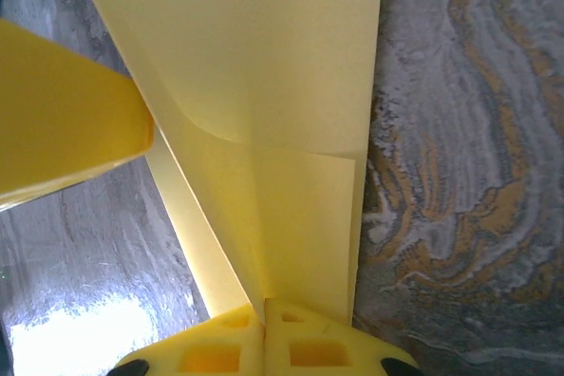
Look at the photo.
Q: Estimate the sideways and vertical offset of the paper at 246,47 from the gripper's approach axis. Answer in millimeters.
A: 5 millimeters to the left, 61 millimeters up
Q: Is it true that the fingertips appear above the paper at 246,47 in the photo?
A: no
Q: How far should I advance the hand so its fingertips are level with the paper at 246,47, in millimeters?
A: approximately 33 millimeters
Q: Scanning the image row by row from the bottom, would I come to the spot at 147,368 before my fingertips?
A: yes
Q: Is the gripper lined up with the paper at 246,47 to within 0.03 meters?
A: no
